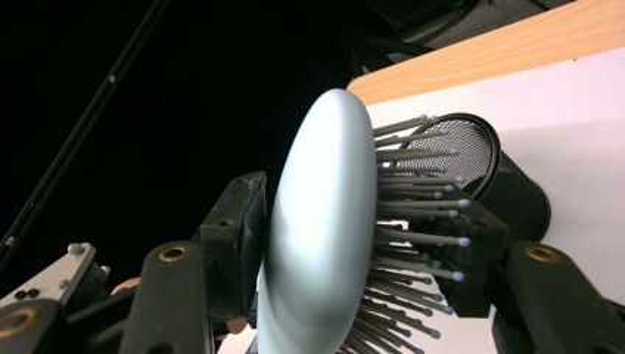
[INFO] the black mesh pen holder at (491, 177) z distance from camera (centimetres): 20
